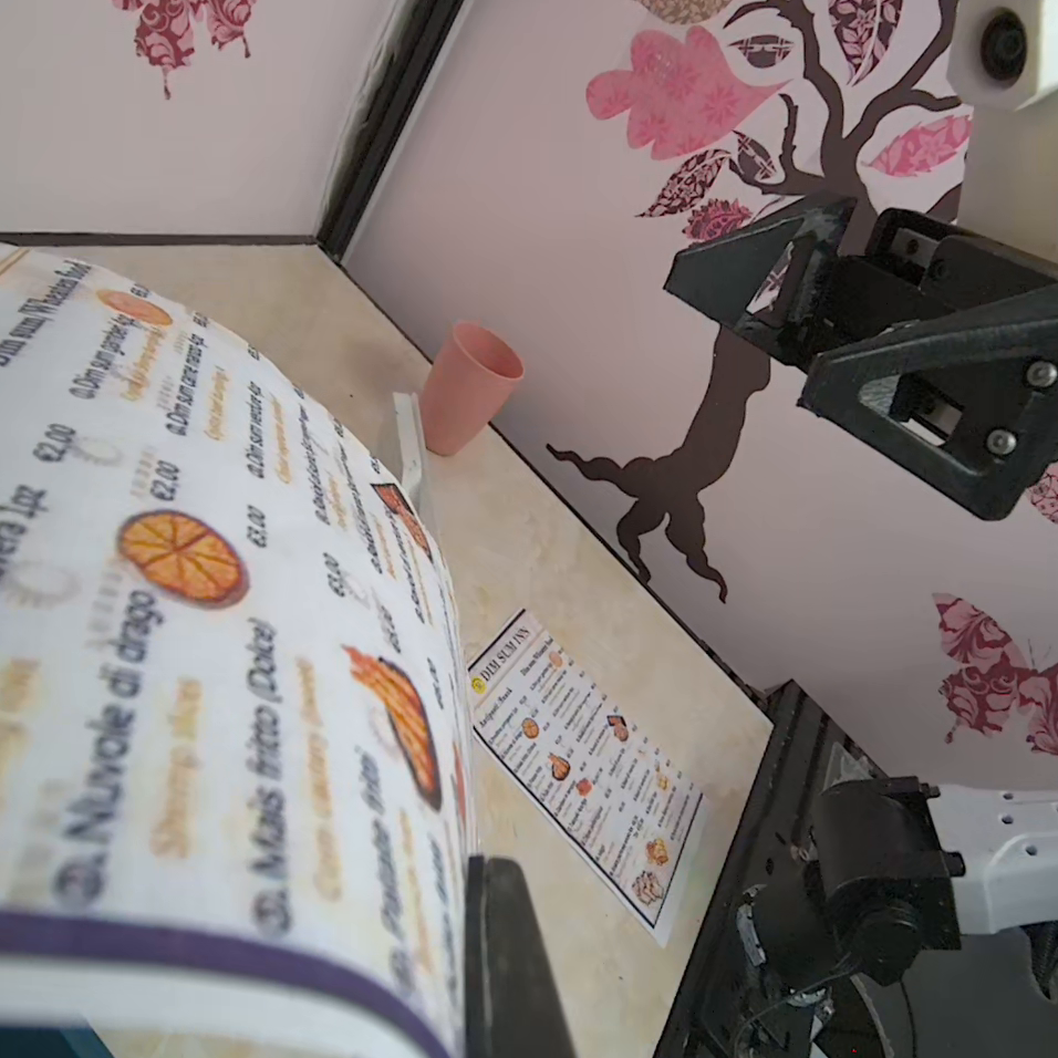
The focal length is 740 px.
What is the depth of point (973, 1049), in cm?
56.7
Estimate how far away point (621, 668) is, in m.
0.66
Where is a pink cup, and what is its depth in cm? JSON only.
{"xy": [476, 375], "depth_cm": 65.3}
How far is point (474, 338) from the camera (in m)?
0.70
